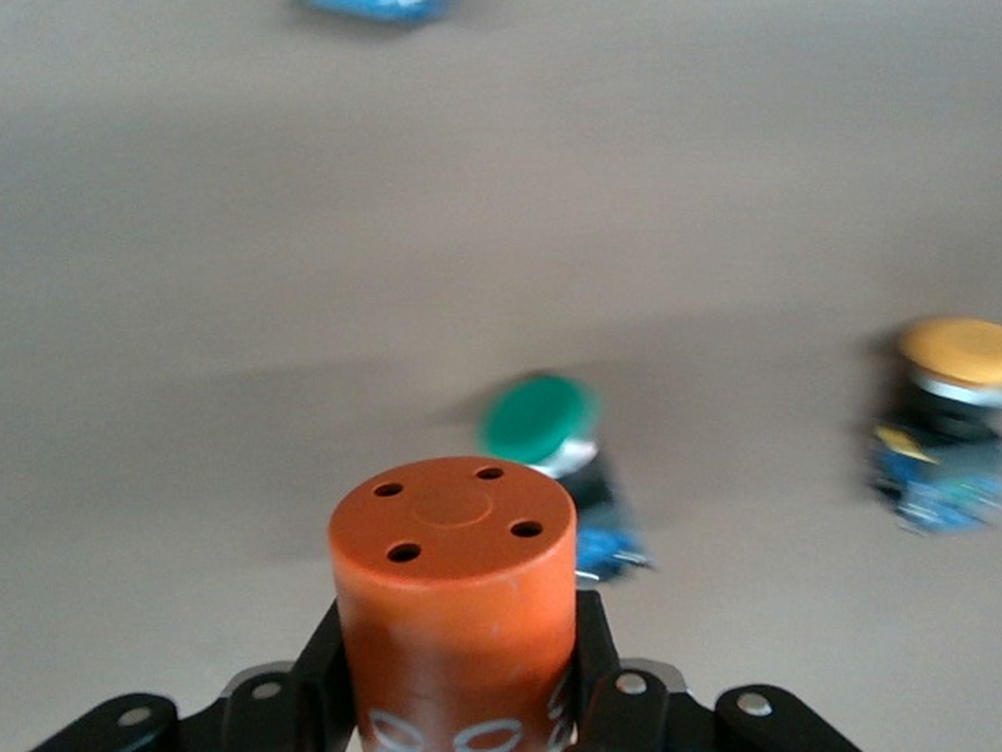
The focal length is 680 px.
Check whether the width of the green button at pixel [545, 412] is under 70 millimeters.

yes

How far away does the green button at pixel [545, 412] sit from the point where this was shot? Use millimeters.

roughly 226 millimeters

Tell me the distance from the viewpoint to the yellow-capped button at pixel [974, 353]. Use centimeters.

roughly 23.3 centimeters

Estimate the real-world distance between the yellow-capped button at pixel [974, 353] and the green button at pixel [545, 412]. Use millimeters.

roughly 150 millimeters

